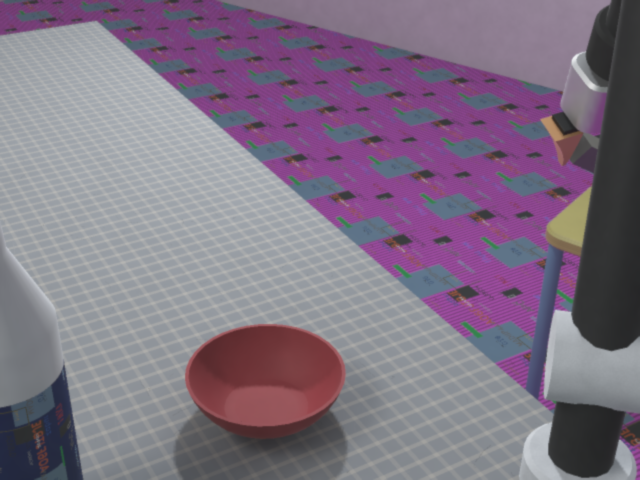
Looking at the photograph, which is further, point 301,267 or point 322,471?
point 301,267

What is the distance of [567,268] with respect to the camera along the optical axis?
2404 millimetres

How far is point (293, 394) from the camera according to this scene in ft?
2.637

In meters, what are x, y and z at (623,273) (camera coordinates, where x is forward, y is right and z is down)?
(0.607, 0.197, 0.022)

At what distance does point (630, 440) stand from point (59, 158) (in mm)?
1265

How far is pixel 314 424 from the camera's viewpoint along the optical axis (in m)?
0.778

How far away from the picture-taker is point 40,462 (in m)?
0.602

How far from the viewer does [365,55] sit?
3.735 metres

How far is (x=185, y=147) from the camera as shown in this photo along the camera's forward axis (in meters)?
1.229

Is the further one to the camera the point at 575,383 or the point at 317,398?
the point at 317,398

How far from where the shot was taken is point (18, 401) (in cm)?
57.1

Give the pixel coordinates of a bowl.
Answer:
(265, 379)

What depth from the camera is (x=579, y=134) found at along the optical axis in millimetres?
841

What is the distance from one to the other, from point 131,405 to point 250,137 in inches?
91.17

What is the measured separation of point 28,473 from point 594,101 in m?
0.536

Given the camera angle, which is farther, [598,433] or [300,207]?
[300,207]

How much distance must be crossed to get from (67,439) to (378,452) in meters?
0.254

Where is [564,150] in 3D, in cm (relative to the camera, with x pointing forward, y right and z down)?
(86.0, 22.4, -8.2)
